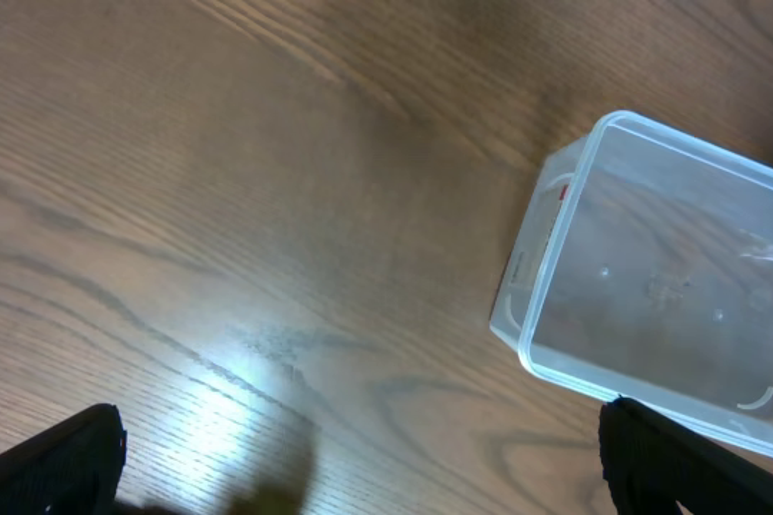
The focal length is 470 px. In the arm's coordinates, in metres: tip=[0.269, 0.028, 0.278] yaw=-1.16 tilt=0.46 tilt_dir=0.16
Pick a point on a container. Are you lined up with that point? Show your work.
Container: pixel (664, 302)
Spot straight below the gripper: (331, 297)
Gap right in the picture ≈ 0.298 m
Gap up in the picture ≈ -0.005 m
Picture right, in the arm's axes = (cos(yaw), sin(yaw)) = (cos(-1.16), sin(-1.16)) = (0.399, -0.917)
Picture up, in the arm's axes = (-sin(yaw), cos(yaw)) = (0.917, 0.399)
Move = gap right * picture right + gap up * picture up = 0.298 * (0.399, -0.917) + (-0.005) * (0.917, 0.399) = (0.114, -0.275) m
Target = tip + move = (0.269, 0.028) + (0.114, -0.275) = (0.383, -0.247) m
Length of the move = sqrt(0.114^2 + (-0.275)^2) = 0.298 m
Lined up (within 0.02 m)? 0.298 >= 0.02, so no
